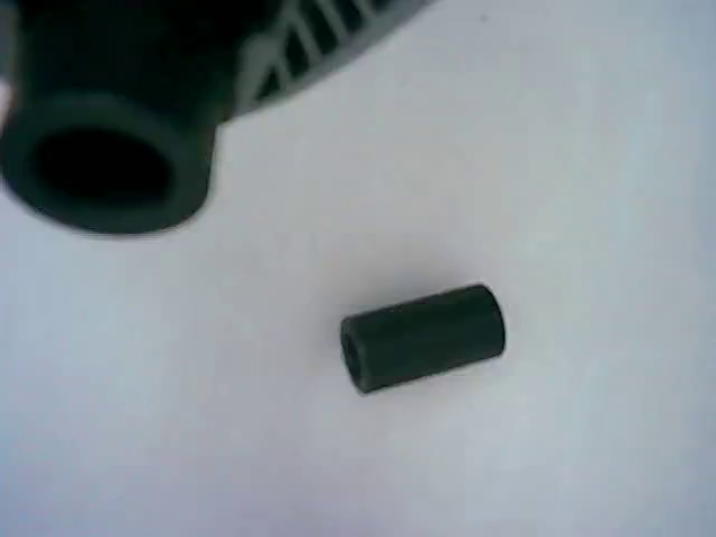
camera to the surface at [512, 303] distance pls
23.8 cm or so.
